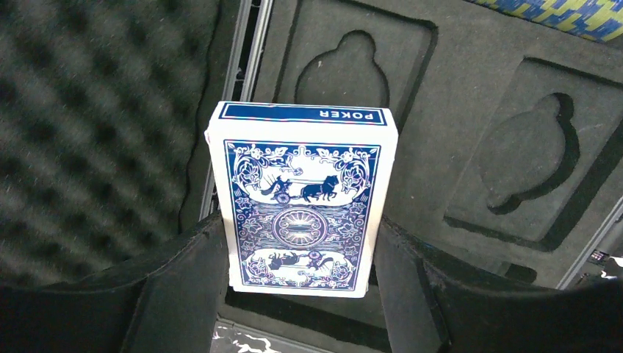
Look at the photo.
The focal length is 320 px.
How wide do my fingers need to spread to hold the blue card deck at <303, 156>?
6.3 cm

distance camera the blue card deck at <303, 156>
11.0 cm

